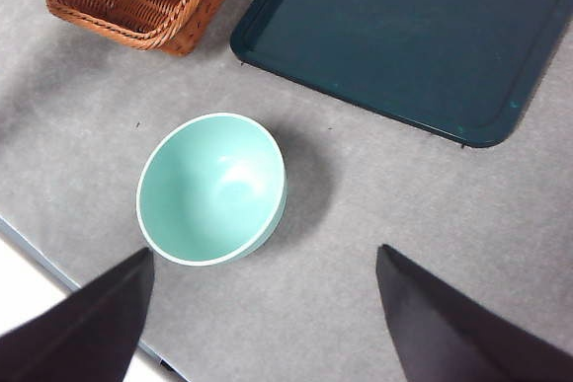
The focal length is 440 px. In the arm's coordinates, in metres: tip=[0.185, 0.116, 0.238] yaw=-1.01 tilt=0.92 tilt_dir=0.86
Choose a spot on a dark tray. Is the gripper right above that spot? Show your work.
Dark tray: pixel (405, 28)
Spot straight below the gripper: (379, 341)
Error right in the image ≈ 0.053 m
Error up in the image ≈ 0.249 m
Image right, in the arm's axes = (cos(yaw), sin(yaw)) = (cos(-1.01), sin(-1.01)) = (0.532, -0.847)
Image up, in the arm's axes = (-sin(yaw), cos(yaw)) = (0.847, 0.532)
Move = error right × image right + error up × image up = 0.053 × (0.532, -0.847) + 0.249 × (0.847, 0.532) = (0.239, 0.088) m
New position = tip + move = (0.185, 0.116) + (0.239, 0.088) = (0.424, 0.204) m
Length of the move = √(0.239² + 0.088²) = 0.255 m
Lined up (within 0.02 m)? 0.255 ≥ 0.02, so no
